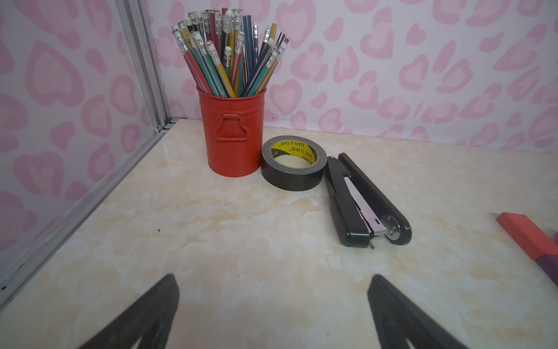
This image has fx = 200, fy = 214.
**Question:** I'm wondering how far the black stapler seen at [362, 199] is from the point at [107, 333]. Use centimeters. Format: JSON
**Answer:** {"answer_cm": 25.9}

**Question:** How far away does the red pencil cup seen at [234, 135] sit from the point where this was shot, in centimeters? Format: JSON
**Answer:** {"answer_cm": 26.7}

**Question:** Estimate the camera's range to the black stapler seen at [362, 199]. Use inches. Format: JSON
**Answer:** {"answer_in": 10.1}

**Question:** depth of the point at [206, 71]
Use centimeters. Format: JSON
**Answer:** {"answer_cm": 21.7}

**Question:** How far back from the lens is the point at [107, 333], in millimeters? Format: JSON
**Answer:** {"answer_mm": 62}

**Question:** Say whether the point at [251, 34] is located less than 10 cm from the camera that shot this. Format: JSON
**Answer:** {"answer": false}

